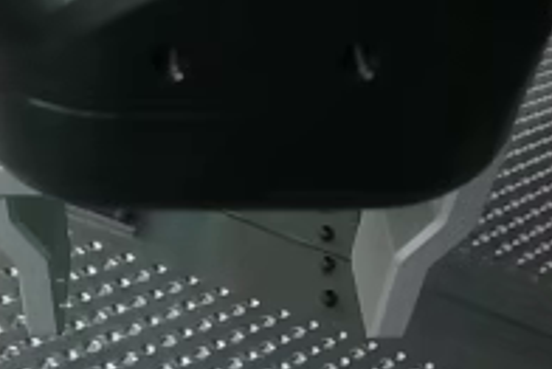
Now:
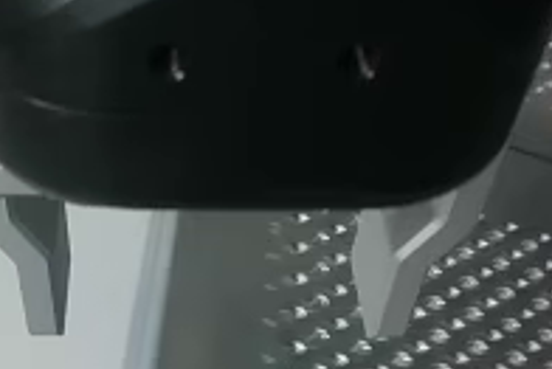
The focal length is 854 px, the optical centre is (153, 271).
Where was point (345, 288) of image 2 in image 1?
[37, 341]
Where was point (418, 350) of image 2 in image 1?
out of view
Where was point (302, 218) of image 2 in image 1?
[11, 272]
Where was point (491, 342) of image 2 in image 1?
out of view
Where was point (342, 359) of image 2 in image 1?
out of view
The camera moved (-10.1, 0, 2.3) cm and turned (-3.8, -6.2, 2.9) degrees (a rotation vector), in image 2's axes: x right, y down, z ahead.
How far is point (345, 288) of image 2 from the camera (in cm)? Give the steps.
In image 1: (37, 341)
Lens distortion: small
With the camera's turn undone = (37, 341) rotated by (3.8, 6.2, -2.9) degrees = (133, 287)
Shift in x = 133 - 345 = -212 px
Pixels from centre = 133 - 153 = -20 px
Depth = (focal length * move right - pixels from centre * move ahead) / shift = (854 * (-10.1) - (-20) * 2.3) / (-212) = (-8625.4 - (-46)) / (-212) = -8579.4 / (-212) = 40.5 cm
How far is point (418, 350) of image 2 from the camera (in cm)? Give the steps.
In image 1: out of view, so can't triangulate
Depth by eye: about 39.9 cm
